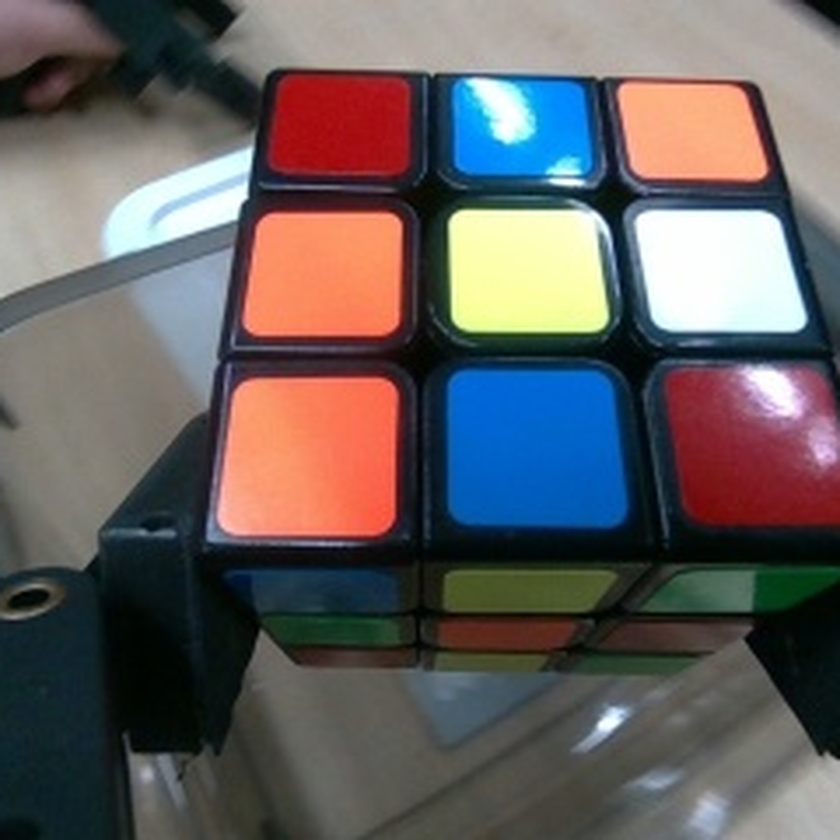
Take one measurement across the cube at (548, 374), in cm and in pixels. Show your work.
Real span ≈ 5.8 cm
Edges: (222, 367), (838, 382)
Span in pixels = √((838 − 222)² + (382 − 367)²) = 616 px
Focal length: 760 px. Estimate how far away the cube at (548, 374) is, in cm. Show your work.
Distance = focal length × real span / span in pixels = 760 × 5.8 / 616 = 7.2 cm
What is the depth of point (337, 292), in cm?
7.5
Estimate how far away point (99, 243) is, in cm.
35.6
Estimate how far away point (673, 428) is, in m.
0.068
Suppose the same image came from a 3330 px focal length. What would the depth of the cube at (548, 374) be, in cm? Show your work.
Distance = focal length × real span / span in pixels = 3330 × 5.8 / 616 = 31.4 cm
